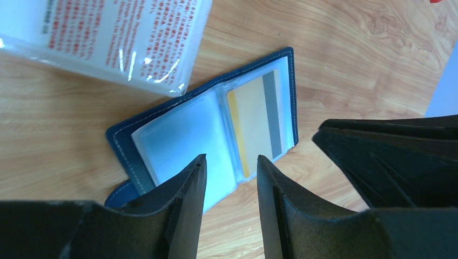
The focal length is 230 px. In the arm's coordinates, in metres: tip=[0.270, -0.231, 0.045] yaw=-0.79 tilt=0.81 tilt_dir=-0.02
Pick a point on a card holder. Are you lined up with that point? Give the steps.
Card holder: at (229, 121)
Where the gripper would land if lowered straight down: (207, 144)
Error right in the picture ≈ 0.020 m
Error up in the picture ≈ 0.014 m
Picture right, in the arm's axes = (cos(yaw), sin(yaw)) = (cos(-0.79), sin(-0.79)) = (0.704, -0.710)
Picture up, in the arm's axes = (-sin(yaw), cos(yaw)) = (0.710, 0.704)
Move = error right × picture right + error up × picture up = 0.020 × (0.704, -0.710) + 0.014 × (0.710, 0.704) = (0.024, -0.004) m
New position = tip + move = (0.270, -0.231) + (0.024, -0.004) = (0.294, -0.235) m
Length of the move = √(0.024² + (-0.004)²) = 0.024 m
Lined up (within 0.02 m)? 0.024 ≥ 0.02, so no
